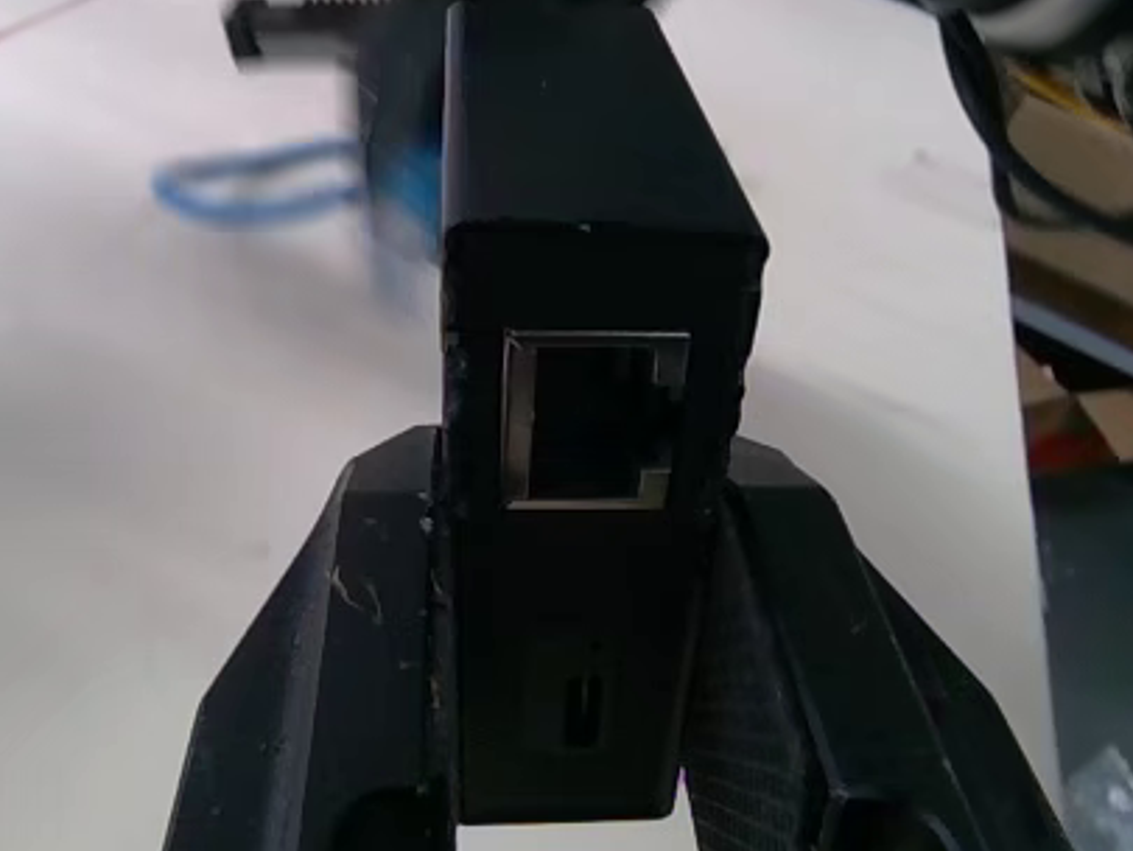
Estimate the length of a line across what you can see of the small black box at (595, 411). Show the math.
Real size: about 2.0 cm
Edge pixels: (446, 411), (737, 411)
Apparent size = 737 - 446 = 291 px
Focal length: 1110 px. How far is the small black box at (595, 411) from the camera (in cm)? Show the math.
Depth = focal length * real size / apparent size = 1110 * 2.0 / 291 = 7.6 cm
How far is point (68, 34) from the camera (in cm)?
36.8
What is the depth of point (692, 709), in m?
0.084
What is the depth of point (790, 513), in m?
0.077
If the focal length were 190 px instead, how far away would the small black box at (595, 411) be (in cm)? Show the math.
Depth = focal length * real size / apparent size = 190 * 2.0 / 291 = 1.3 cm
